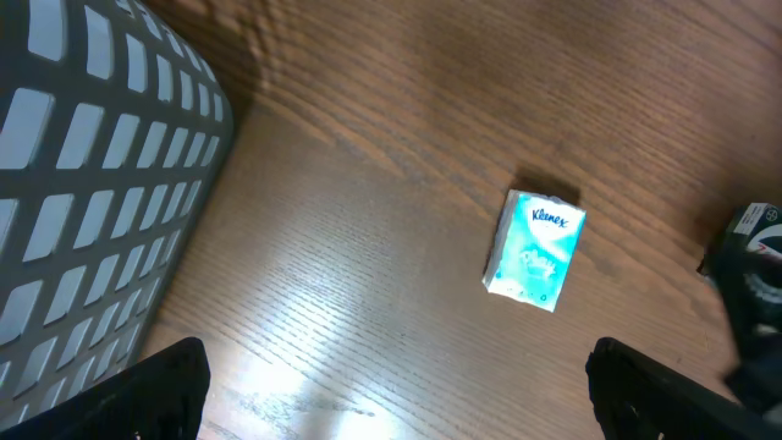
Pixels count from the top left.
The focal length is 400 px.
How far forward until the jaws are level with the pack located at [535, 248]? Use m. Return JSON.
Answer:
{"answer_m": 0.168}
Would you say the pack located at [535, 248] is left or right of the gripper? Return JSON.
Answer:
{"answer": "right"}
